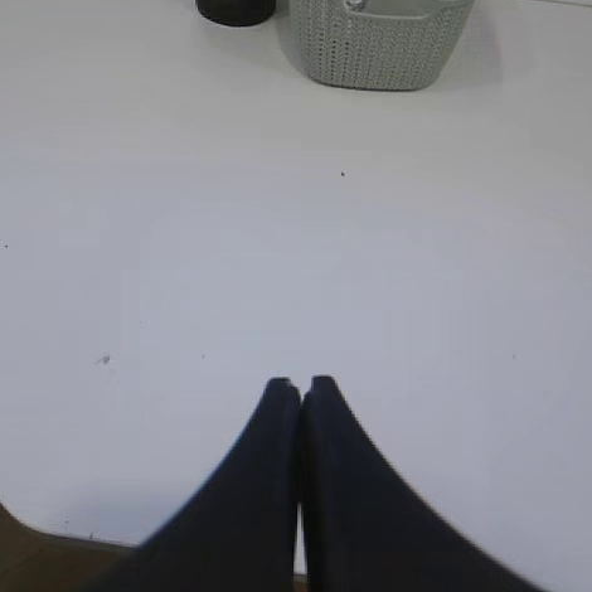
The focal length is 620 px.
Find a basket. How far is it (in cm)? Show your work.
Pixel: (369, 38)
Opposite edges: (296, 39), (457, 39)
Apparent size = 457 - 296 = 161 px
Actual size ≈ 13.3 cm
Depth = focal length × actual size / apparent size = 620 × 13.3 / 161 = 51.2 cm
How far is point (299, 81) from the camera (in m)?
0.543
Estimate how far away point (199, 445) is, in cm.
33.8
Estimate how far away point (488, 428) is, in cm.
35.3
